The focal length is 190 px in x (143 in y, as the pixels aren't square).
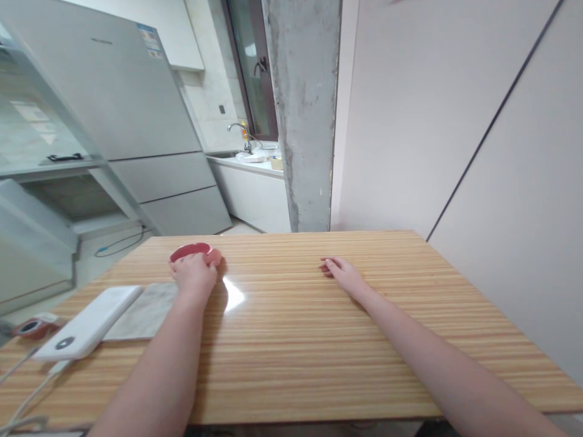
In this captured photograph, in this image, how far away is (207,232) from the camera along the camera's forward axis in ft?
5.588

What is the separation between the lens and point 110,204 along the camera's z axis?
335.0 centimetres

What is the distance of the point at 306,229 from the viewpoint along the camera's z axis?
0.974 metres

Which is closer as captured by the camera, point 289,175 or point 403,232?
point 403,232

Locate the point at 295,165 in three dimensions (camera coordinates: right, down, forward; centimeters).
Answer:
(1.9, -28.8, 76.7)

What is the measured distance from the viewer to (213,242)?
0.620 m

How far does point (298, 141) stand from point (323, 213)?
37.5 cm

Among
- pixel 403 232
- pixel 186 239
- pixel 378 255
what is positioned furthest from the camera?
pixel 186 239

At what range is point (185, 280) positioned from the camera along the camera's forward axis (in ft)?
1.296

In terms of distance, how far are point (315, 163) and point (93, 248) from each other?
7.910 ft

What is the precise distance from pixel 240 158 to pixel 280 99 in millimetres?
716

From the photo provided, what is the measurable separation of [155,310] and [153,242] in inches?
13.17

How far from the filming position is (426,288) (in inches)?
15.03

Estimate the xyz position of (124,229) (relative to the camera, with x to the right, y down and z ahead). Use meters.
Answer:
(-1.684, 0.146, 2.102)

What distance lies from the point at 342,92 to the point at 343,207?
504 millimetres

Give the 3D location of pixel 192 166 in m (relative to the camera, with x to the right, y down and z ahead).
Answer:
(-0.684, -0.482, 1.388)

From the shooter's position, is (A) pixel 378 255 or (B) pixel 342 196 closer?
(A) pixel 378 255

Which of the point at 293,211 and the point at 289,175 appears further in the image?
the point at 293,211

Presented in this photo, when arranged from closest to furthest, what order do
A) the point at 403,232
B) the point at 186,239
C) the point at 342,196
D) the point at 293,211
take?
the point at 403,232, the point at 186,239, the point at 342,196, the point at 293,211

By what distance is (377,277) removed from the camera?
424 mm

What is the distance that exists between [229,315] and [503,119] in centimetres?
75.8

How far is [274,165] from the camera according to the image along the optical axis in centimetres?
105.2

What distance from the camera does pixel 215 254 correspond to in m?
0.496
